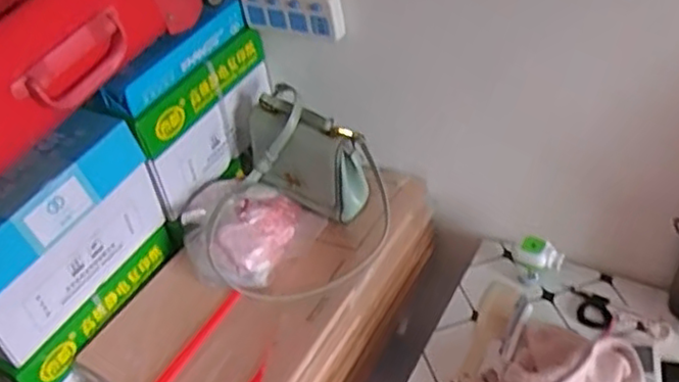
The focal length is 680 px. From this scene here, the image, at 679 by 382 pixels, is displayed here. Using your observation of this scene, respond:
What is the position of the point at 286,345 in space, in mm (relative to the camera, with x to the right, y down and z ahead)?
(-75, 219, 969)

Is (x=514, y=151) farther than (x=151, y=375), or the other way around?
(x=514, y=151)

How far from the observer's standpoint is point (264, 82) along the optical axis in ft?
3.92

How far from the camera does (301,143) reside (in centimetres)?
109.5

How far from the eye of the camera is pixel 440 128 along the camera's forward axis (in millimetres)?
1181

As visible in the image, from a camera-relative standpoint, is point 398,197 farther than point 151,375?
Yes

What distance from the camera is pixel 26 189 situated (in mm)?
881

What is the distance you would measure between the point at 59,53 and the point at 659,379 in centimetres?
90.3

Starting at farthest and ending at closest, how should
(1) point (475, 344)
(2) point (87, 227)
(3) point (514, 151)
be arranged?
(3) point (514, 151)
(1) point (475, 344)
(2) point (87, 227)

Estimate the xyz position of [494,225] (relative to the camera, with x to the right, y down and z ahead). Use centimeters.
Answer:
(27.7, 6.1, 121.3)

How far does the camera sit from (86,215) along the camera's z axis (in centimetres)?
94.0

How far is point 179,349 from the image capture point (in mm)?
1013

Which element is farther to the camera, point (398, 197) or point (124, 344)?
point (398, 197)

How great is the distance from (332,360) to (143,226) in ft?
1.16

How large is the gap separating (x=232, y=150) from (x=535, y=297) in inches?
22.27

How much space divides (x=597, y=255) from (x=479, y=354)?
0.951 ft

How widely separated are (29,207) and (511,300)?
0.72m

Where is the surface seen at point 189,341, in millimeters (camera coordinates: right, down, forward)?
(-223, 224, 1020)

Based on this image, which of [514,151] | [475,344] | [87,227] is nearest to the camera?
[87,227]

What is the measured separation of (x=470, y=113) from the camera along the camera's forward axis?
3.838 ft

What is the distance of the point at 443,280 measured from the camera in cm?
123.5

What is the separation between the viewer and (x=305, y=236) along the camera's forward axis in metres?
1.13

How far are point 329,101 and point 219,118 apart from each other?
18.4cm
